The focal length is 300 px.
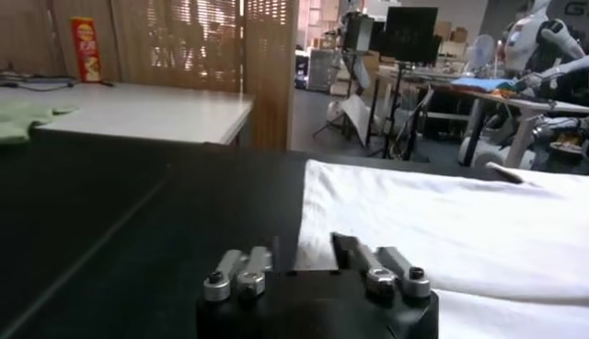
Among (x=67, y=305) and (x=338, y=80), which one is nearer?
(x=67, y=305)

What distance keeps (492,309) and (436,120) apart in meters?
4.031

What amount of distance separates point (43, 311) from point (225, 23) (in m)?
1.150

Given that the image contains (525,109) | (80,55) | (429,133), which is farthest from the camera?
(429,133)

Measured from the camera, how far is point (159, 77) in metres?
1.213

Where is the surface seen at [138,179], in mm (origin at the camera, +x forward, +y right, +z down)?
(416, -217, 11)

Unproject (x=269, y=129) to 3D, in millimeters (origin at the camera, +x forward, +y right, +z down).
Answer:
(1069, -93, -146)

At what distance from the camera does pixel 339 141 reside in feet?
10.989

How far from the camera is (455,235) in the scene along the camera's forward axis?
0.350 meters

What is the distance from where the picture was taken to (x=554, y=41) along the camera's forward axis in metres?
2.214

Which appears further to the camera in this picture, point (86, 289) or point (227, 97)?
point (227, 97)

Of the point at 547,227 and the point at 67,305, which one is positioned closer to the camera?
the point at 67,305

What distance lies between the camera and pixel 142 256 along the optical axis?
278 millimetres

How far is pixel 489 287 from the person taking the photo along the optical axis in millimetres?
272

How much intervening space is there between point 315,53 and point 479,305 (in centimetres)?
630.6

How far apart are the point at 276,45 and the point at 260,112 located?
0.784 ft

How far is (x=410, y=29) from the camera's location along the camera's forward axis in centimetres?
199.2

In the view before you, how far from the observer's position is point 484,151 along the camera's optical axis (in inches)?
99.66

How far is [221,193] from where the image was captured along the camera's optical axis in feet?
1.302

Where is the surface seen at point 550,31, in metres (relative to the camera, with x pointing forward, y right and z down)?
(2.191, 1.865, -1.015)

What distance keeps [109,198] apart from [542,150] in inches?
136.86

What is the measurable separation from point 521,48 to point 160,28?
8.710ft

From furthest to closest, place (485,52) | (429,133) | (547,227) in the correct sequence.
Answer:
1. (429,133)
2. (485,52)
3. (547,227)
